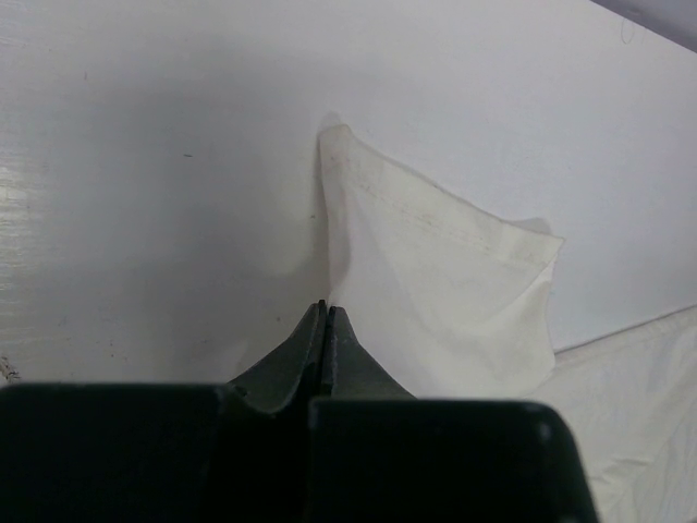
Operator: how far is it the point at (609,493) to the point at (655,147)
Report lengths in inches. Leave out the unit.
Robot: 11.8
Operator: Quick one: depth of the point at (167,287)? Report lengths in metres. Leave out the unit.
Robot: 0.153
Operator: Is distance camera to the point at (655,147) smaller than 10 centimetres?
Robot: No
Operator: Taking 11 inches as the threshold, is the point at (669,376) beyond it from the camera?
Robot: Yes
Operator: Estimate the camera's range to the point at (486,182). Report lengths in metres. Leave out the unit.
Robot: 0.229
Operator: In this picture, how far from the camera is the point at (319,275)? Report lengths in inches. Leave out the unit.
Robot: 7.3
